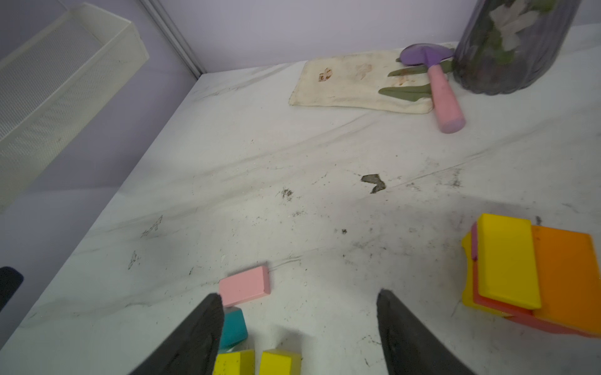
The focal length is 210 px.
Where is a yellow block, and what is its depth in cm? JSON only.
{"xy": [508, 276], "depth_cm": 14.5}
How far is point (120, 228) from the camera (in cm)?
39.9
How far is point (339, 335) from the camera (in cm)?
20.8
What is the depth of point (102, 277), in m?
0.352
